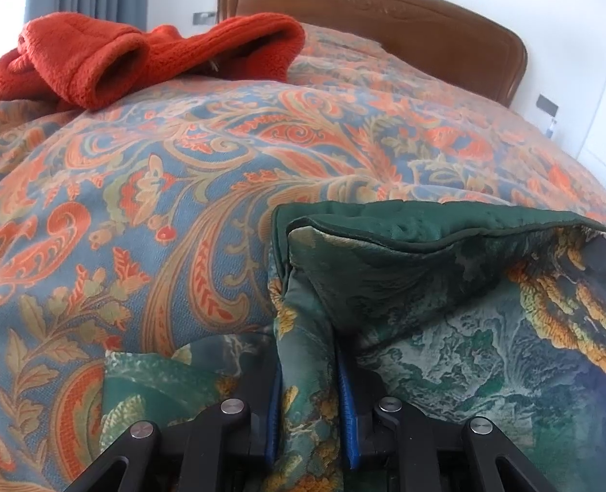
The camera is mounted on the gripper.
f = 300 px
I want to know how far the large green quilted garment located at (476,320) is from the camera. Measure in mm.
105
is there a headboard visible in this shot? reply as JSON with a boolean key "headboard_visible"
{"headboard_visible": true}
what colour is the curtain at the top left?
greyish blue
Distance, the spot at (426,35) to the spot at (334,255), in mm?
1699
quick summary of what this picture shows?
Two black gripper jaws are at a green fabric item with a floral pattern on a paisley-covered bed, with a fuzzy red item lying further back.
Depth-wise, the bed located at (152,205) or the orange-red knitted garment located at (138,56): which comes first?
bed
